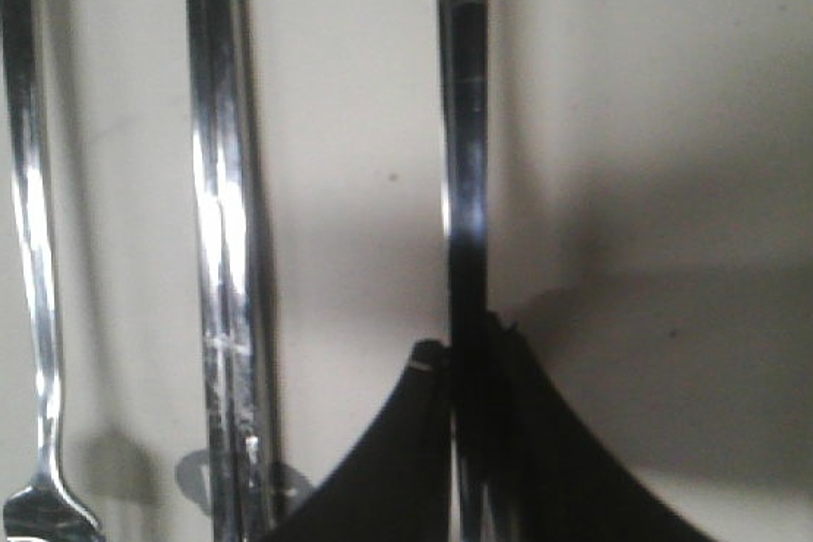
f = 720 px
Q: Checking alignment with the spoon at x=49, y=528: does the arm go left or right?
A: Left
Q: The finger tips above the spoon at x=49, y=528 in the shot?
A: Yes
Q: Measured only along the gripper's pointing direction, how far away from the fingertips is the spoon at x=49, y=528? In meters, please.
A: ~0.014 meters
